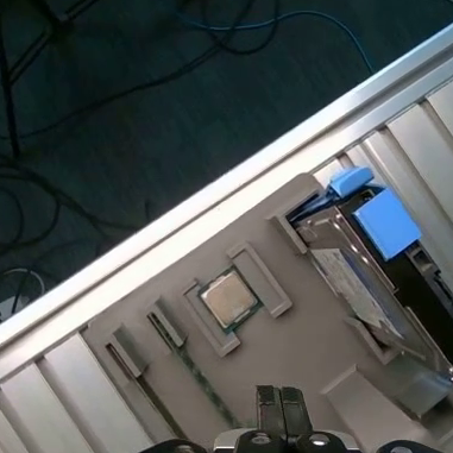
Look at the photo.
> Does the processor chip at (227, 296) have a width larger than 3 inches?
Nope.
> Depth estimate for the processor chip at (227, 296), please. Tell me briefly.
I'd estimate 13.4 inches.
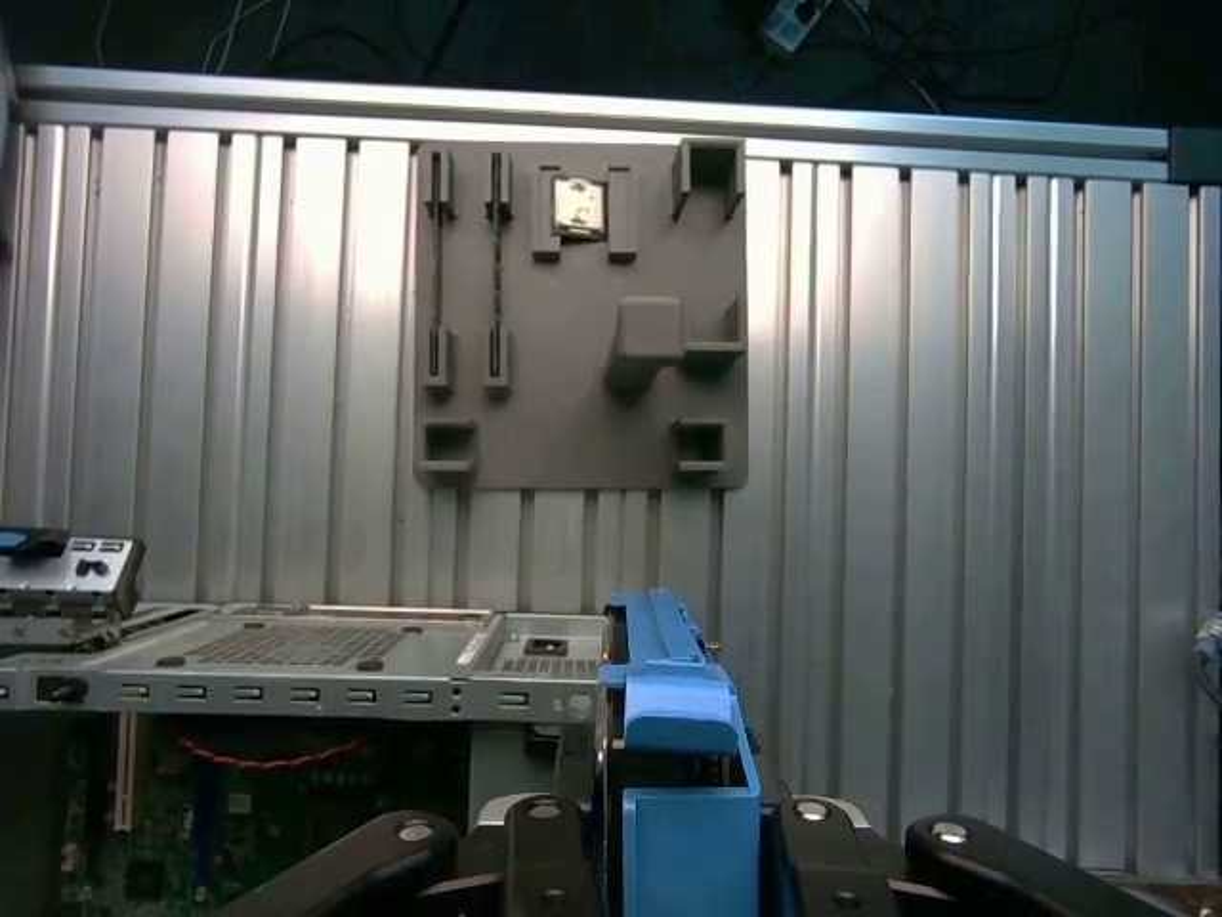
> Does the grey parts tray at (583, 268) have a width larger than 10 inches?
Nope.
> Depth estimate for the grey parts tray at (583, 268), please. Tell me briefly.
I'd estimate 18.5 inches.
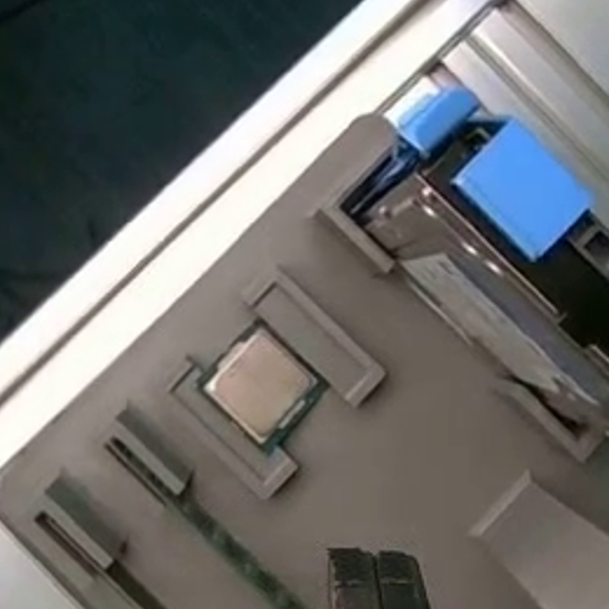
> Depth estimate for the processor chip at (263, 387), please. Tell me briefly.
I'd estimate 13.4 inches.
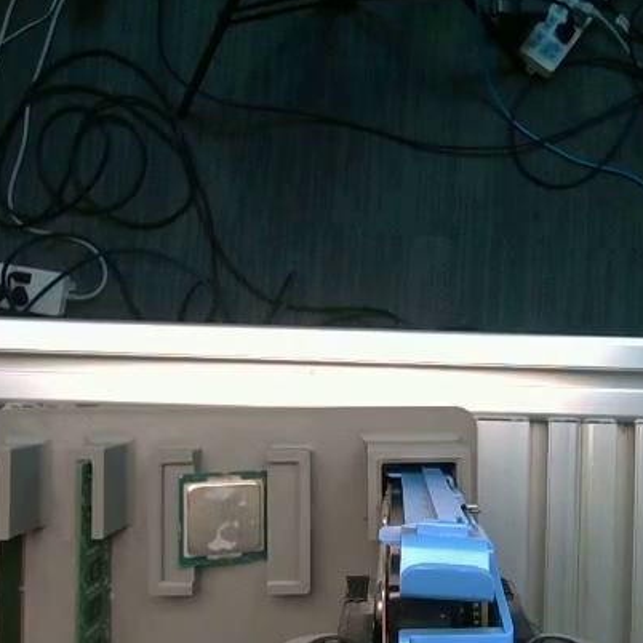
> Depth estimate for the processor chip at (221, 503), please. Tell me briefly.
I'd estimate 10.1 inches.
